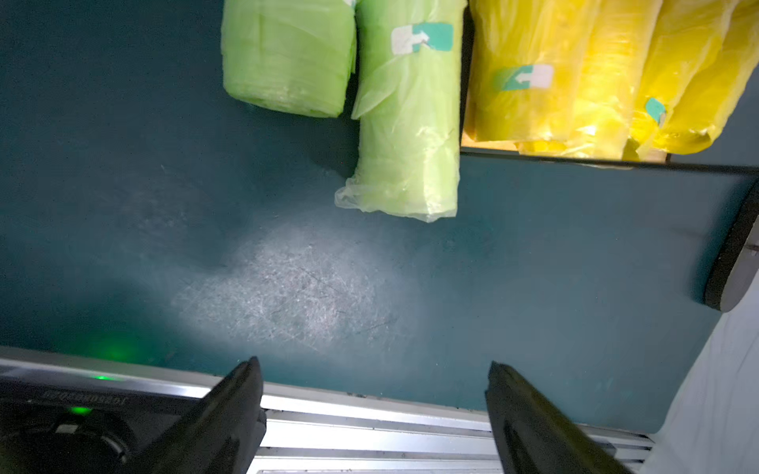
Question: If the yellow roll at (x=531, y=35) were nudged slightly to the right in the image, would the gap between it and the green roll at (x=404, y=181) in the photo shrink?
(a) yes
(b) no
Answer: (b) no

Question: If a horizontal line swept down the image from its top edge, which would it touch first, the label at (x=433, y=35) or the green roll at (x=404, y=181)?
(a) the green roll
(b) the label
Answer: (b) the label

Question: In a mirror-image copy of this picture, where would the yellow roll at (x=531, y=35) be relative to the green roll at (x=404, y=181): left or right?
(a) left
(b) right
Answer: (a) left

